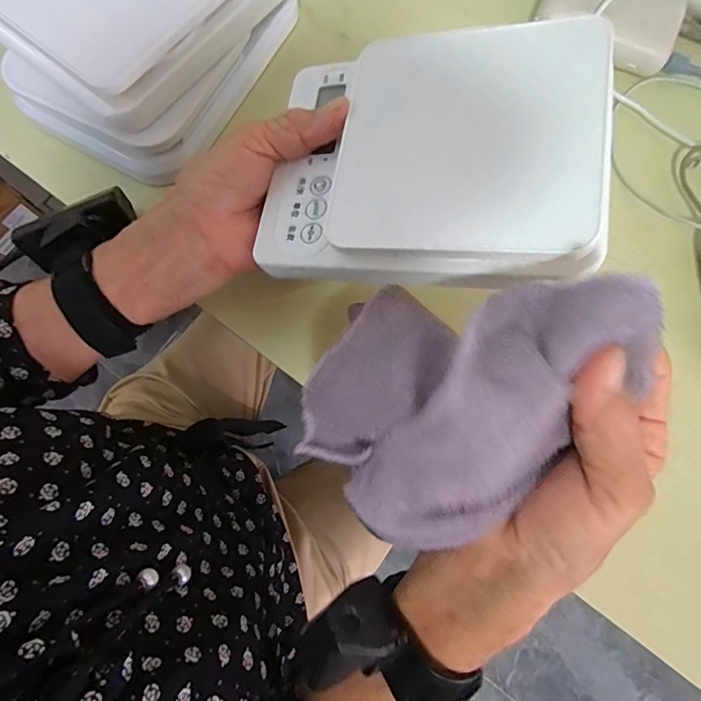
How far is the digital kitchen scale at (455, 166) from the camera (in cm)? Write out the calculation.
Endpoints: (275, 173), (611, 173)
Real span ≈ 16.9 cm
Span in pixels = 611 - 275 = 336 px
Focal length ≈ 450 px
Depth = focal length * real span / span in pixels = 450 * 16.9 / 336 = 22.6 cm
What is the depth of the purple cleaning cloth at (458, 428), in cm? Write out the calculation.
Endpoints: (303, 388), (650, 388)
Real span ≈ 15.5 cm
Span in pixels = 650 - 303 = 347 px
Depth = focal length * real span / span in pixels = 450 * 15.5 / 347 = 20.1 cm
